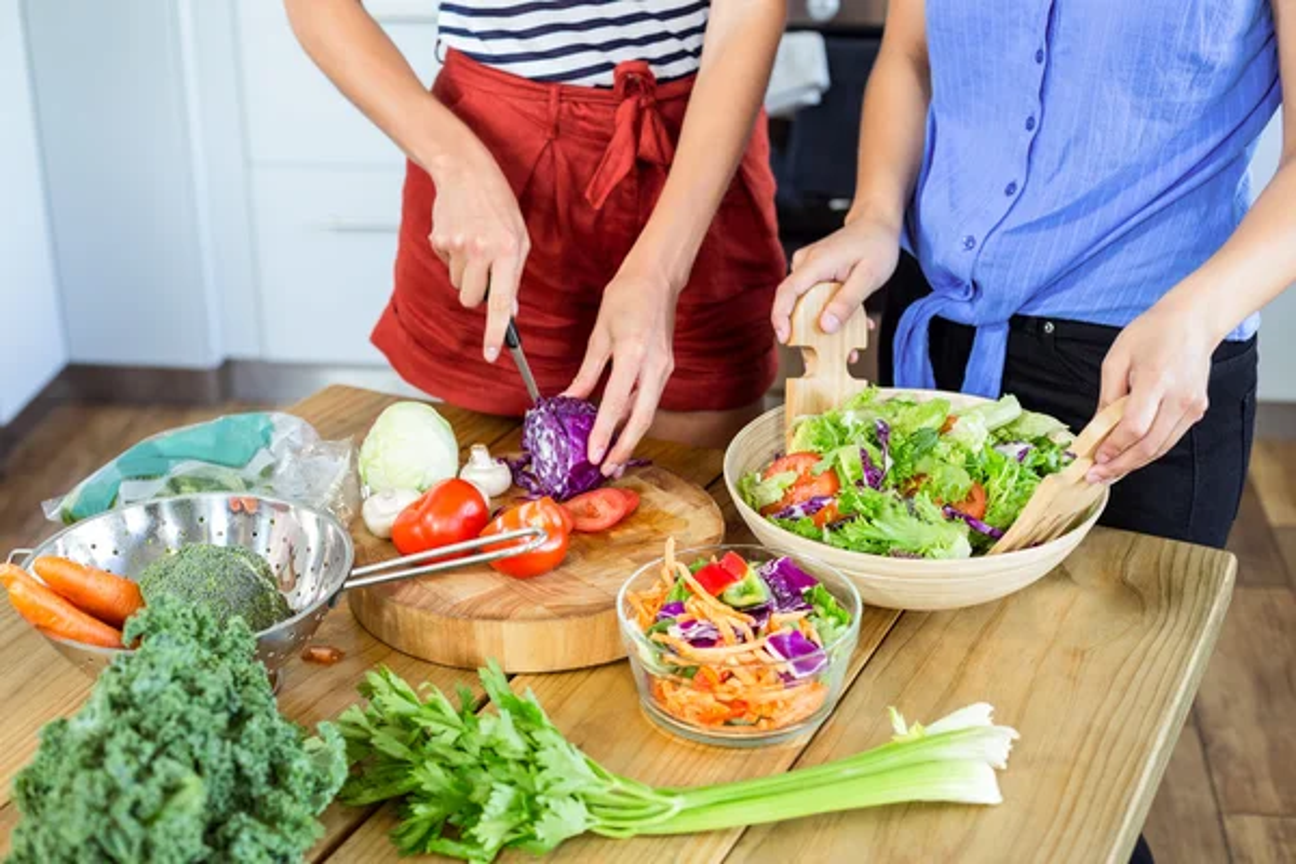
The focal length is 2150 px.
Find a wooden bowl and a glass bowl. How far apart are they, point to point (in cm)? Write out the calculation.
Wooden bowl: at (897, 569), depth ≈ 162.6 cm
Glass bowl: at (733, 679), depth ≈ 151.0 cm
Difference across the image ≈ 14.6 cm
Depth difference = 162.6 − 151.0 = 11.6 cm
Straight-line distance = √(difference across the image² + depth difference²) = √(14.6² + 11.6²) = 18.6 cm
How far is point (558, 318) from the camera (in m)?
2.12
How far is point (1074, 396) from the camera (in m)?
1.96
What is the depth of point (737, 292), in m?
2.17
